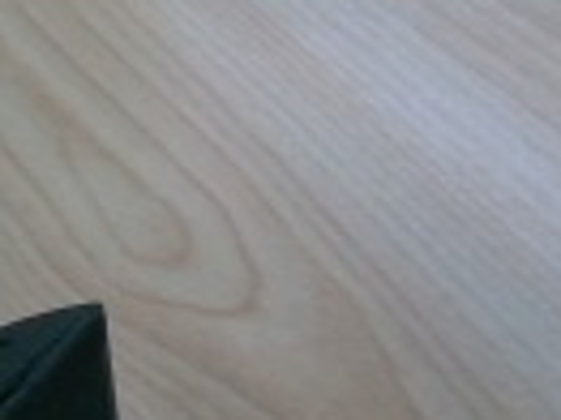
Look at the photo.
(1) From this vantage point, how far off is the spot at column 387, row 6? Measure in metres.
Solution: 0.164
(2) Which is closest to the camera between the spot at column 408, row 100 and the spot at column 456, row 396?
Solution: spot at column 456, row 396
(3) how far is it the spot at column 254, row 255 to the spot at column 387, row 6
Measure in metres.
Solution: 0.052
(4) Length of the straight line joining the spot at column 361, row 23 and the spot at column 408, row 100? Measure in metres.
Solution: 0.018
(5) Depth of the spot at column 40, row 122 from the viewer? Measure in metres.
Solution: 0.162
